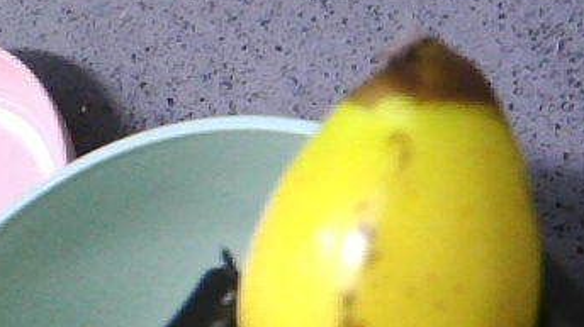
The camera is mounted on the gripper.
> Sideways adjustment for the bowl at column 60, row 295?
0.076 m to the left
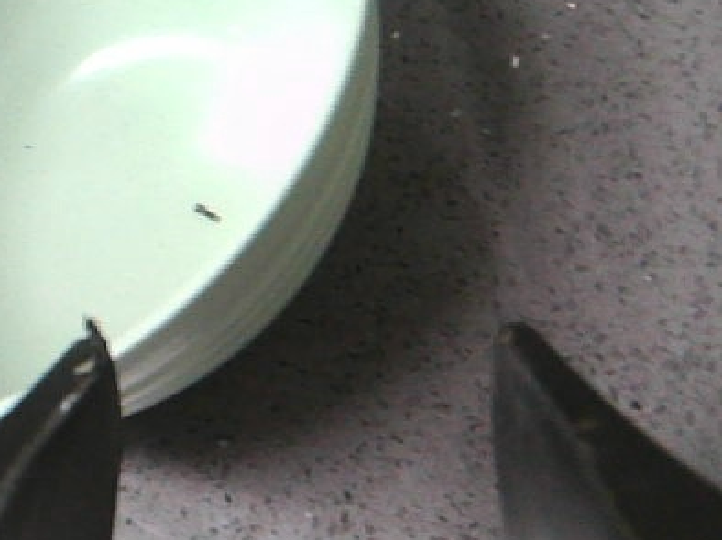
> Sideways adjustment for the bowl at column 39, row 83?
0.085 m to the left
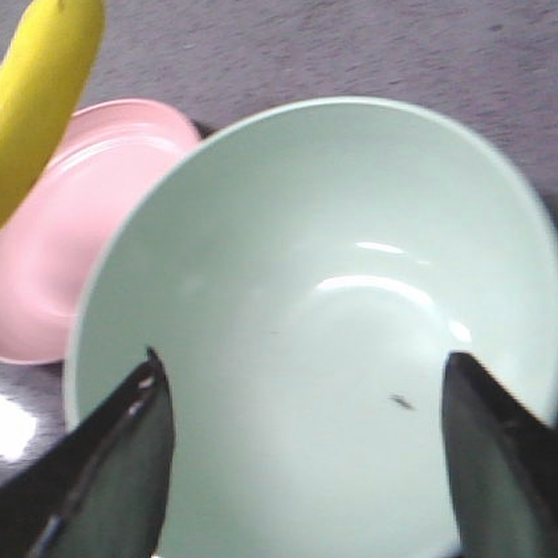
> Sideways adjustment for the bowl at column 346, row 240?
0.028 m to the right
